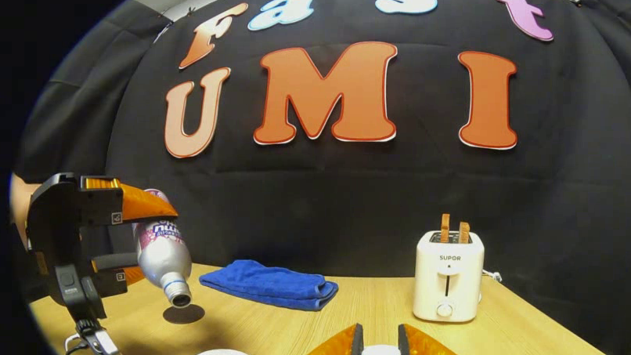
Prompt: Which has more distance from the camera: the spot at pixel (229, 251) or the spot at pixel (351, 55)?
Response: spot at pixel (229, 251)

Prompt: i need the depth for the spot at pixel (575, 270)
Answer in centimeters.
Response: 34.5

Prompt: The spot at pixel (557, 95) is how far from the camera? Answer in centimeters.
Response: 43.0

Prompt: From this vantage point, how far off is the spot at pixel (459, 137)? Answer in centimeters.
Response: 55.9

